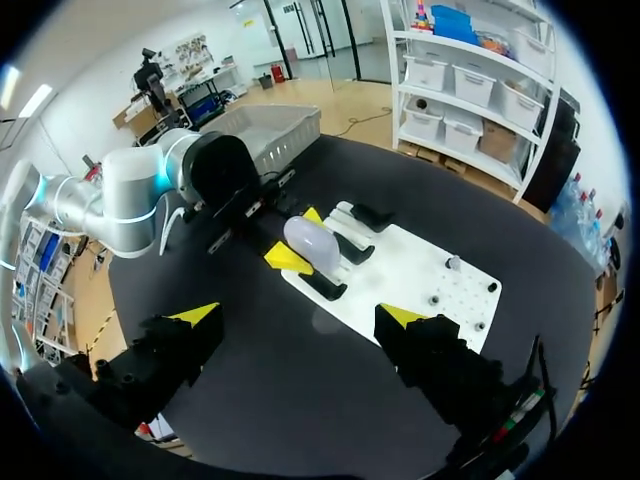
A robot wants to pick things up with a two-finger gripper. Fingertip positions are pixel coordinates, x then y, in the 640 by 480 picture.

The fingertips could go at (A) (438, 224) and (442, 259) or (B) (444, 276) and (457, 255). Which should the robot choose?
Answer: B

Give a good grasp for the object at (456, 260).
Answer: [[442, 279], [458, 253]]

